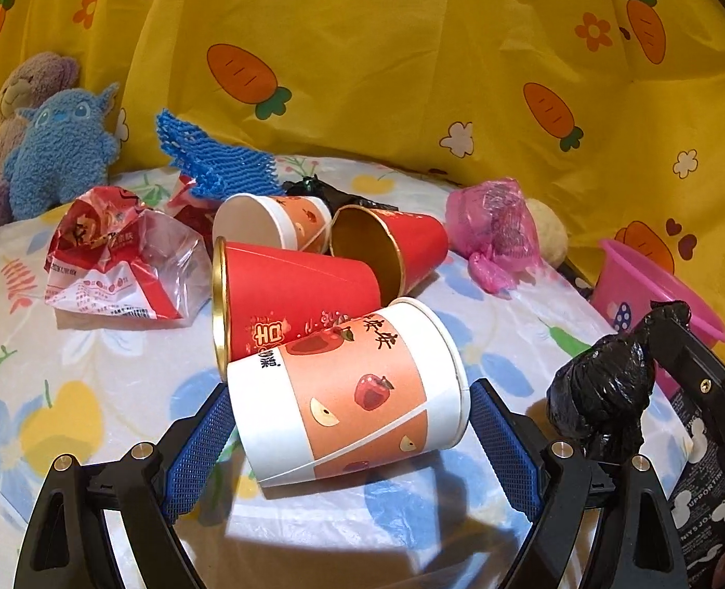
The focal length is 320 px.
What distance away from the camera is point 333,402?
9.8cm

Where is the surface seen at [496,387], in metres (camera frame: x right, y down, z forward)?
(0.088, 0.060, 0.189)

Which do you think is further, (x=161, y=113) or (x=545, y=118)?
(x=545, y=118)

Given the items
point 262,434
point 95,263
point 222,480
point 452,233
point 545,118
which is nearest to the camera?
point 262,434

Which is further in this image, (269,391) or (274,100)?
(274,100)

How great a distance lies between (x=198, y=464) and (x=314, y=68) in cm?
49.9

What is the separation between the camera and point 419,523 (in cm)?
11.2

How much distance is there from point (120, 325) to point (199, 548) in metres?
0.150

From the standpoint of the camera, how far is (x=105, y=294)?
165mm

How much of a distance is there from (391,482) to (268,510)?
0.057 m

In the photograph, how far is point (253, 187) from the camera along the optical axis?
0.813 feet

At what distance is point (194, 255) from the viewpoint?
192mm

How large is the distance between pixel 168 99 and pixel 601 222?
81.8 centimetres

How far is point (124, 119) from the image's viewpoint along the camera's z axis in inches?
12.29

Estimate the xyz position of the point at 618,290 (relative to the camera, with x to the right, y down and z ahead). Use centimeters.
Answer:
(29.1, -0.7, 27.3)

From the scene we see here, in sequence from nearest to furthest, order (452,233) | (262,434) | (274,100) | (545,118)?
(262,434)
(452,233)
(274,100)
(545,118)

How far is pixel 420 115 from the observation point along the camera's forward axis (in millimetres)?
406

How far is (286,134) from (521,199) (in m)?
0.368

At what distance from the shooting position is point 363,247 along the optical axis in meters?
0.245

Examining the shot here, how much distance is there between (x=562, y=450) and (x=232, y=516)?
0.124 metres

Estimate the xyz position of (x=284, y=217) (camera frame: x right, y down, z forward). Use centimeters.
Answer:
(-5.0, -5.0, 19.5)

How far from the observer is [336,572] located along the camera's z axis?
8.9 centimetres

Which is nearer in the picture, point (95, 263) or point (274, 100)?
point (95, 263)
